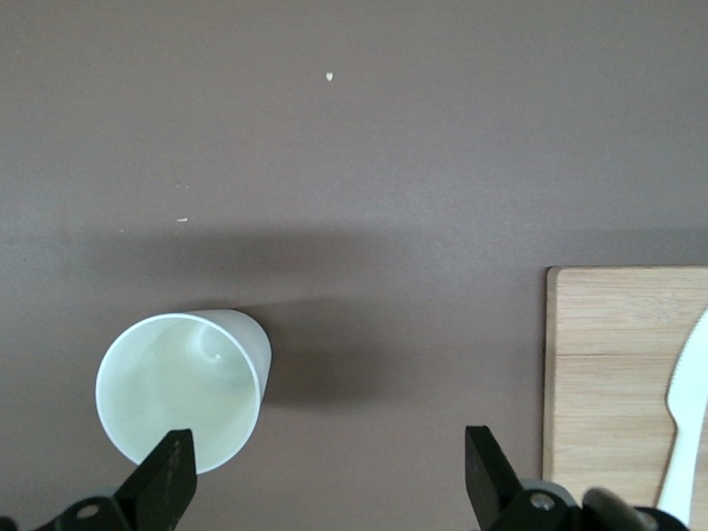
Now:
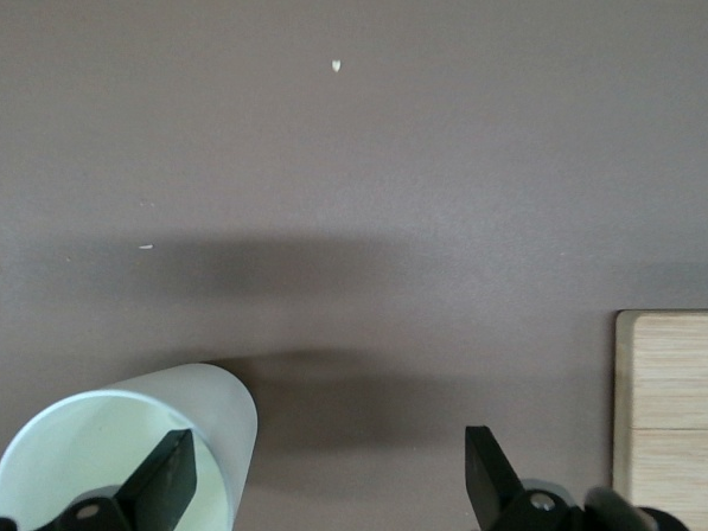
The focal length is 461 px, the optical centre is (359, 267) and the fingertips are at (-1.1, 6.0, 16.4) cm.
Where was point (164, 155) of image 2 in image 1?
[194, 147]
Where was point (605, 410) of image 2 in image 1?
[539, 344]
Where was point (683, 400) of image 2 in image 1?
[594, 332]
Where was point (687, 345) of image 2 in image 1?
[597, 291]
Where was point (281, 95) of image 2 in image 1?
[286, 100]
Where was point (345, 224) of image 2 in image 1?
[338, 201]
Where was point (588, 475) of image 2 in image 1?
[526, 394]
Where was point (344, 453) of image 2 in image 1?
[339, 379]
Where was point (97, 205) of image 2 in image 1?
[143, 187]
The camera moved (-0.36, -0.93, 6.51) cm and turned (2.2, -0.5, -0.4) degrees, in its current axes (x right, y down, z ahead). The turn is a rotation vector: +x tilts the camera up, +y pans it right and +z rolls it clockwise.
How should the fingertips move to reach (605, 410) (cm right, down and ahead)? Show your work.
In image 1: (539, 344)
Lens distortion: small
Without the rotation = (539, 344) rotated by (-2.2, 0.5, 0.4) degrees = (544, 364)
Disparity in x = 544 - 605 = -61 px
Pixels from centre = 544 - 359 = 185 px
Depth = (focal length · move right - pixels from centre · move ahead) / disparity = (461 · (-0.36) - 185 · 6.51) / (-61) = (-165.96 - 1204.35) / (-61) = -1370.31 / (-61) = 22.5 cm
Right of the camera ≈ 12.1 cm
Down from the camera ≈ 7.1 cm
From the fingertips = (right, down, depth) - fingertips = (12.1, 7.1, 22.5) - (-1.1, 6.0, 16.4) = (13.2, 1.1, 6.1) cm
Between the fingers? no
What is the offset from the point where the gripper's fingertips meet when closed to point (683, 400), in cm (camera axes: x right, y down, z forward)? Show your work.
In image 1: (594, 332)
Lens distortion: small
Without the rotation = (594, 332) rotated by (-2.2, 0.5, 0.4) degrees = (600, 352)
Disparity in x = 600 - 683 = -83 px
Pixels from centre = 600 - 359 = 241 px
Depth = (focal length · move right - pixels from centre · move ahead) / disparity = (461 · (-0.36) - 241 · 6.51) / (-83) = (-165.96 - 1568.91) / (-83) = -1734.87 / (-83) = 20.9 cm
Right of the camera ≈ 14.9 cm
Down from the camera ≈ 6.1 cm
From the fingertips = (right, down, depth) - fingertips = (14.9, 6.1, 20.9) - (-1.1, 6.0, 16.4) = (16.0, 0.1, 4.5) cm
Between the fingers? no
